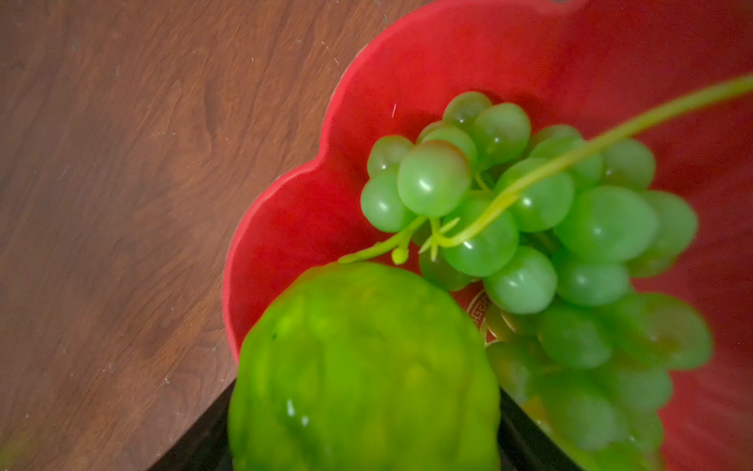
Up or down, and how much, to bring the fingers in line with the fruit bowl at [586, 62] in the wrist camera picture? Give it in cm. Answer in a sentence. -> To bring the jaws onto the fruit bowl at [586, 62] vertically in the wrist view, the gripper should travel 9.4 cm up.
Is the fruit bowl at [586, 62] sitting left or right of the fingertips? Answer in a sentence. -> To bring the tool in line with the fruit bowl at [586, 62], nudge it right.
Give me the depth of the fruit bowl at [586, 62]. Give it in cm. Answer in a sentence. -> Judging by eye, the fruit bowl at [586, 62] is 8.6 cm from the camera.
